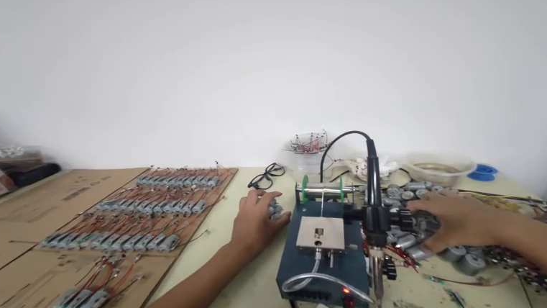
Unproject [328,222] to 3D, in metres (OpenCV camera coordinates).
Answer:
(0.083, 0.137, 0.366)

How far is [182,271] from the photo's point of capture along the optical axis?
0.432m

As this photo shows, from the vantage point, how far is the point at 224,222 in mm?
533

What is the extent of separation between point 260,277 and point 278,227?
0.324 ft

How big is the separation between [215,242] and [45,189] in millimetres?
705

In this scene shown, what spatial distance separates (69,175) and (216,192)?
681 mm

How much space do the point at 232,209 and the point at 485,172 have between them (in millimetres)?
594

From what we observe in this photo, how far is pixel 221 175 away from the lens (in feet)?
2.329

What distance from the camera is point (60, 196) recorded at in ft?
2.436

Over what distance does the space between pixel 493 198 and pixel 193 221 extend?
609mm

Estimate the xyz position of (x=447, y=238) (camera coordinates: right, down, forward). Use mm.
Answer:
(229, 147, 316)

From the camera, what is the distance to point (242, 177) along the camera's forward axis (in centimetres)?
70.6

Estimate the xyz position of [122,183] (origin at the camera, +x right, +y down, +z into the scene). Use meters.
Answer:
(-0.467, 0.121, 0.759)

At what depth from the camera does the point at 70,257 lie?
0.489 m

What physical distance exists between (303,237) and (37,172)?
1.059m

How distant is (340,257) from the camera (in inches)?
12.98

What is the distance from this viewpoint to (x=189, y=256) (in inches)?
18.10

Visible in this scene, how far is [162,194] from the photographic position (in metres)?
0.640
